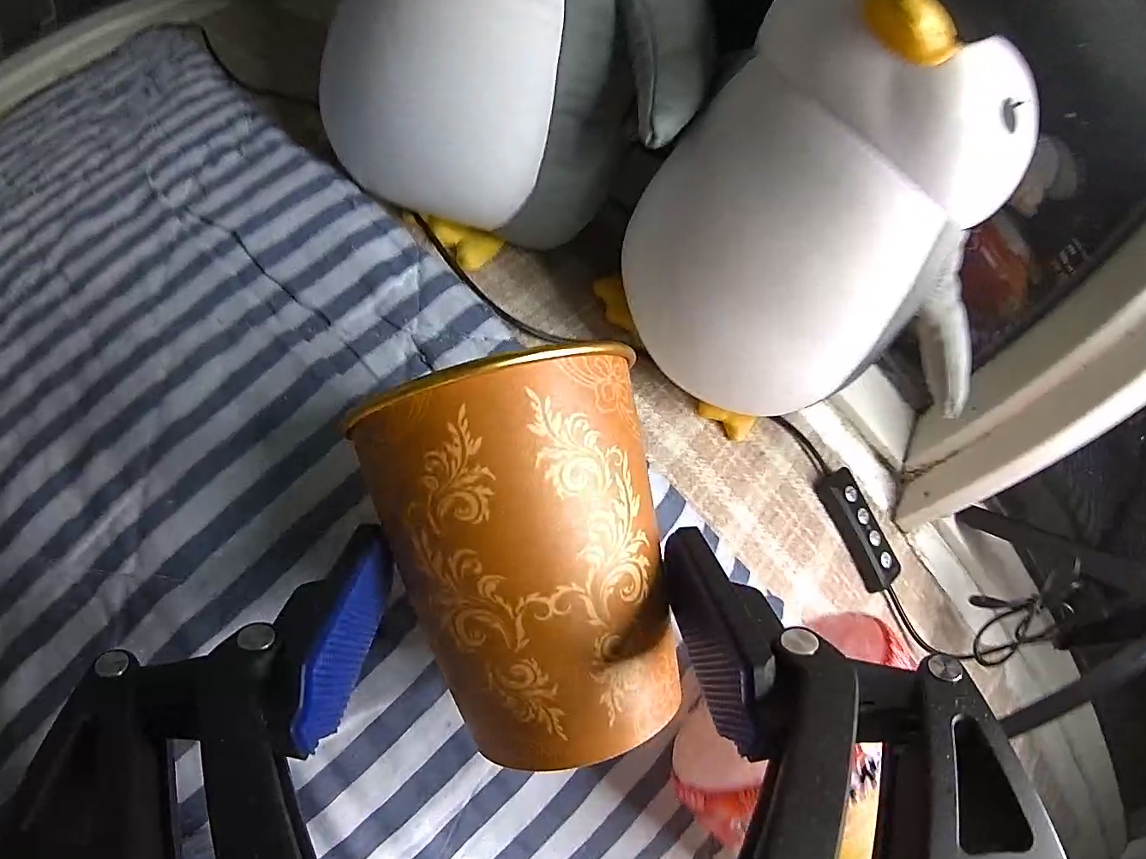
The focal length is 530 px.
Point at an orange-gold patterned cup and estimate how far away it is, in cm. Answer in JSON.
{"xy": [507, 469], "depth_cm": 9.6}
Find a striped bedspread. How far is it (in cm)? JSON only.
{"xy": [117, 341], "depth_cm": 18.4}
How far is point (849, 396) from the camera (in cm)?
27.3
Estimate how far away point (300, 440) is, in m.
0.187
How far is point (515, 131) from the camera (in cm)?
21.2
